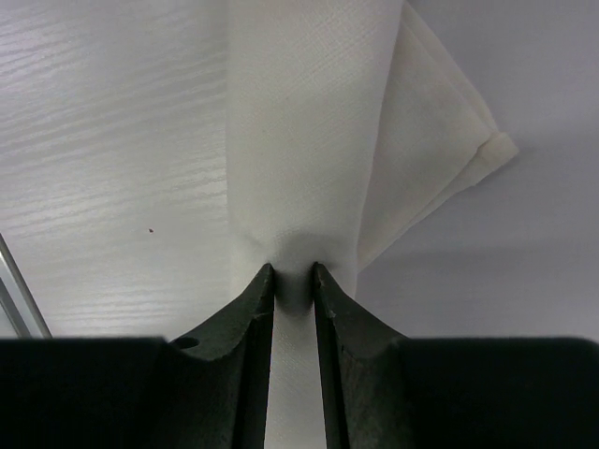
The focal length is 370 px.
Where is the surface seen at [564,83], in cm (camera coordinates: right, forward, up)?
(9.2, 12.4, 4.9)

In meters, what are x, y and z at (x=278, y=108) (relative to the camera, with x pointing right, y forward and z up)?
(-0.007, 0.139, 0.044)

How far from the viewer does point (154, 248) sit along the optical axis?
181mm

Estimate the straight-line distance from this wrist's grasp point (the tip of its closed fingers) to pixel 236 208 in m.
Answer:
0.039

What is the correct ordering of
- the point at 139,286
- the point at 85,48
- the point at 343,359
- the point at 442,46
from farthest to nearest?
the point at 139,286
the point at 85,48
the point at 442,46
the point at 343,359

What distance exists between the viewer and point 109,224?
18.1 centimetres

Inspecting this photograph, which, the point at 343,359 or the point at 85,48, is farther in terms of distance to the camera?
the point at 85,48

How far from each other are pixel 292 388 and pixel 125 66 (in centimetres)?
16.8

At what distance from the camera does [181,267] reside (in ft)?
0.598

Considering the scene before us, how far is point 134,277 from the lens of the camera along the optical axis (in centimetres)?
19.0

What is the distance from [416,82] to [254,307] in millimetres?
98

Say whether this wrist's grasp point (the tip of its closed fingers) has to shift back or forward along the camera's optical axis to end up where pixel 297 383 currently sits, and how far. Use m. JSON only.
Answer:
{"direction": "forward", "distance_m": 0.035}

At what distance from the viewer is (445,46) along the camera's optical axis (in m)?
0.127

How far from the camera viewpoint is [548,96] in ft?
0.416

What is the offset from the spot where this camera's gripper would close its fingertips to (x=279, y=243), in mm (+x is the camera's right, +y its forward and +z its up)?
(-6, 4, 13)

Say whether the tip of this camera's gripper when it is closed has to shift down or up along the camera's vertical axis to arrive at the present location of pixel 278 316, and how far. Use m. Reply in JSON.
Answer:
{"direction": "down", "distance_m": 0.020}

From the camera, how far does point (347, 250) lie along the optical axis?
0.515ft

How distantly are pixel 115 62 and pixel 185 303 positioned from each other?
0.384 ft

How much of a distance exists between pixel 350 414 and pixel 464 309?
117mm

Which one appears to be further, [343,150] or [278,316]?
[278,316]

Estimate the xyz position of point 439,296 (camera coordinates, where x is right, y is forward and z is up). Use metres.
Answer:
(0.063, 0.162, -0.031)

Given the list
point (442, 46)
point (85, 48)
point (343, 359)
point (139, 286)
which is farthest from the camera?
point (139, 286)

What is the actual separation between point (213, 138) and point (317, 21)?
0.062m

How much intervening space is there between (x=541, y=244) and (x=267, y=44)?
13.2 centimetres

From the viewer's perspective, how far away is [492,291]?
0.513ft

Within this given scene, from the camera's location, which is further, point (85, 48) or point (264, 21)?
point (85, 48)

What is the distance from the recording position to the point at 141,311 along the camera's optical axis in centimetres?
19.8
